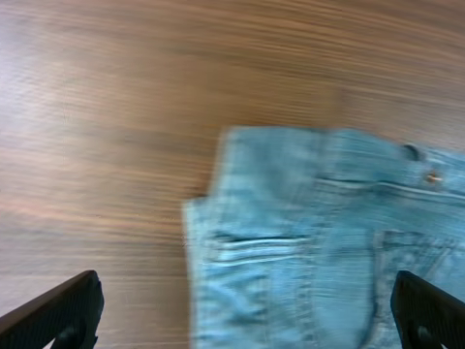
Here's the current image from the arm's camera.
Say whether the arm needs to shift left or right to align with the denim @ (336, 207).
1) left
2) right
2) right
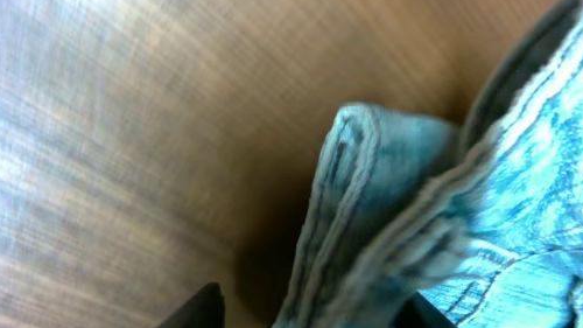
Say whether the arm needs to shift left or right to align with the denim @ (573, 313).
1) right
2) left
1) right
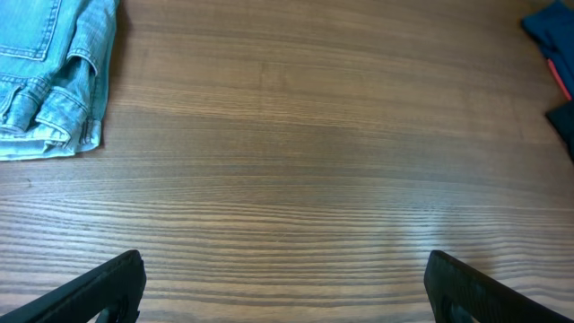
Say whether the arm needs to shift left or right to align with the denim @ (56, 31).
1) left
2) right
1) left
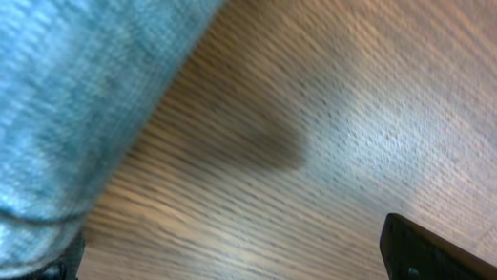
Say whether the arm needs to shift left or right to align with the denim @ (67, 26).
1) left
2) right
1) left
